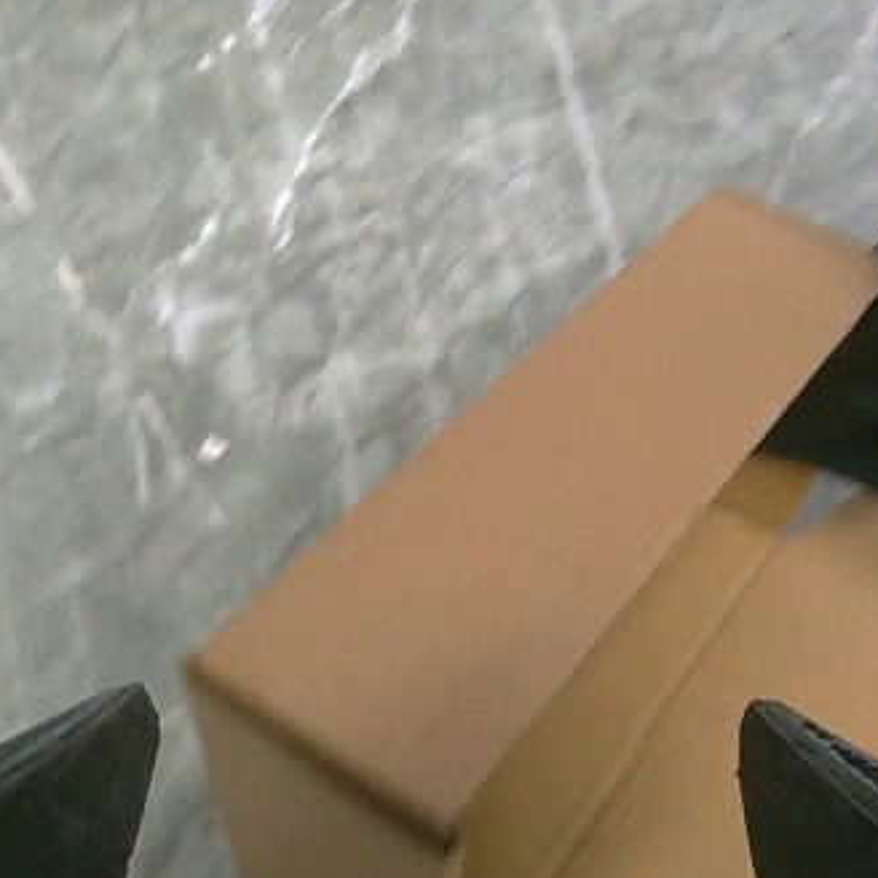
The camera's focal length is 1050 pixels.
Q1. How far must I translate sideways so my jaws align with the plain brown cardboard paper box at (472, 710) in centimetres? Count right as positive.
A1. +0.4

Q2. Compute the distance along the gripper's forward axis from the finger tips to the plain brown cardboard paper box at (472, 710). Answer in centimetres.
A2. 0.5

